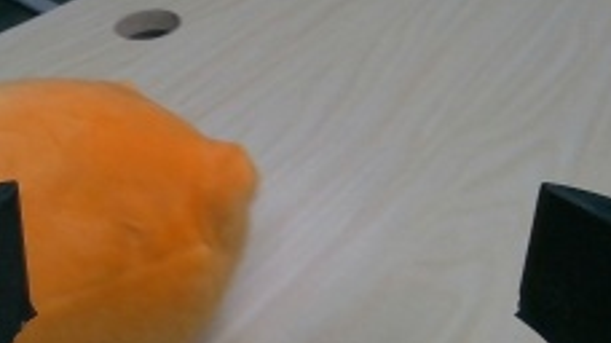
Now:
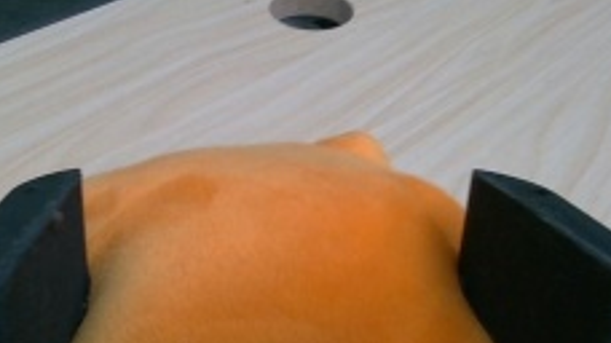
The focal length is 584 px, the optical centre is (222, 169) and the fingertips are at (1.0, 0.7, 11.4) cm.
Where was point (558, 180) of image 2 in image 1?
[316, 117]
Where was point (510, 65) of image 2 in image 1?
[294, 45]
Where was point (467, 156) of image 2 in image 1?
[252, 111]
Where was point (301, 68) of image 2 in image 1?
[133, 69]
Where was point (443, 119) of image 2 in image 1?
[238, 89]
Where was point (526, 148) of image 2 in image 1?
[297, 99]
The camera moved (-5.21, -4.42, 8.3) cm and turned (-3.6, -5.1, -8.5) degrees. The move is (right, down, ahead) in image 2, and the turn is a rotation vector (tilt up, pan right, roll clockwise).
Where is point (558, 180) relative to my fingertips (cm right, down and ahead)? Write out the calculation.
In image 1: (316, 117)
Lens distortion: small
With the camera's turn undone = (316, 117) rotated by (3.6, 5.1, 8.5) degrees = (381, 97)
Disparity in x = 381 - 558 = -177 px
Pixels from centre = 381 - 222 = 159 px
Depth = (focal length × move right - pixels from centre × move ahead) / disparity = (584 × (-5.21) - 159 × 8.3) / (-177) = (-3042.64 - 1319.7) / (-177) = -4362.34 / (-177) = 24.6 cm
Right of the camera ≈ 14.3 cm
Down from the camera ≈ 0.5 cm
Offset = (right, down, depth) - fingertips = (14.3, 0.5, 24.6) - (1.0, 0.7, 11.4) = (13.3, -0.2, 13.2) cm
Would closing now pinch that exact spot? no
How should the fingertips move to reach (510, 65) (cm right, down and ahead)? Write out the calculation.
In image 1: (294, 45)
Lens distortion: small
With the camera's turn undone = (294, 45) rotated by (3.6, 5.1, 8.5) degrees = (370, 20)
Disparity in x = 370 - 510 = -140 px
Pixels from centre = 370 - 222 = 148 px
Depth = (focal length × move right - pixels from centre × move ahead) / disparity = (584 × (-5.21) - 148 × 8.3) / (-140) = (-3042.64 - 1228.4) / (-140) = -4271.04 / (-140) = 30.5 cm
Right of the camera ≈ 15.2 cm
Down from the camera ≈ -5.5 cm
Offset = (right, down, depth) - fingertips = (15.2, -5.5, 30.5) - (1.0, 0.7, 11.4) = (14.2, -6.2, 19.1) cm
Would closing now pinch that exact spot? no
